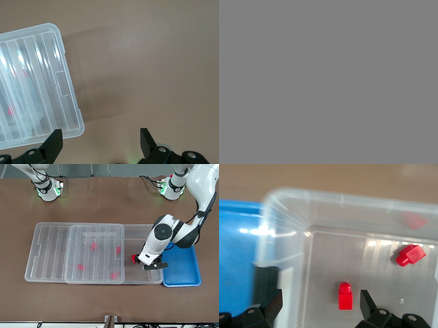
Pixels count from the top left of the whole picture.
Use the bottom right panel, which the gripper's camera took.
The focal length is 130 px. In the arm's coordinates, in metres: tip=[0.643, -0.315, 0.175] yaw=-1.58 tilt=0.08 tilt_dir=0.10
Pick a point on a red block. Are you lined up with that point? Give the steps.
Red block: at (345, 296)
Where the gripper would land: (326, 271)
Error right in the picture ≈ 0.043 m
Error up in the picture ≈ -0.053 m
Picture right, in the arm's axes = (cos(yaw), sin(yaw)) = (cos(-1.58), sin(-1.58)) = (-0.009, -1.000)
Picture up, in the arm's axes = (-sin(yaw), cos(yaw)) = (1.000, -0.009)
Move = error right * picture right + error up * picture up = 0.043 * (-0.009, -1.000) + (-0.053) * (1.000, -0.009) = (-0.053, -0.043) m
New position = tip + move = (0.643, -0.315) + (-0.053, -0.043) = (0.590, -0.358) m
Distance to move = sqrt((-0.053)^2 + (-0.043)^2) = 0.068 m
Lined up (within 0.02 m)? 0.068 >= 0.02, so no
